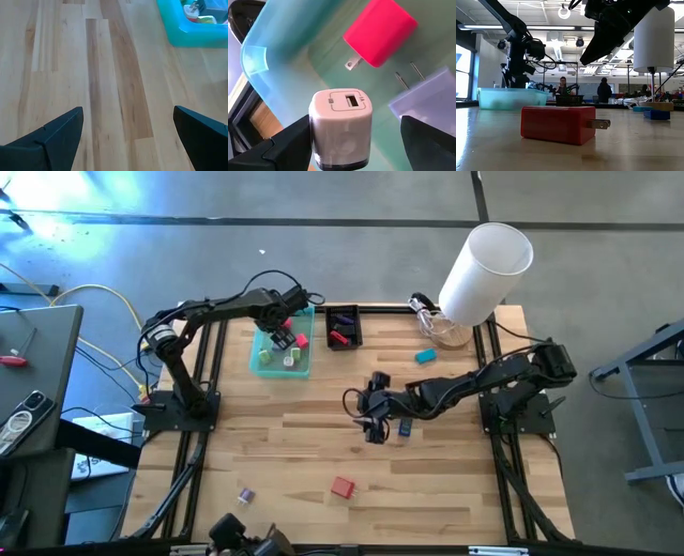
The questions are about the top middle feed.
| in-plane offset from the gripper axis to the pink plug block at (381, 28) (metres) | right 0.016, up 0.054 |
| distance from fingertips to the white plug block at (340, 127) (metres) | 0.027 |
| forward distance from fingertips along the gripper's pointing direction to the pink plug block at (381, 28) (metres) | 0.031 |
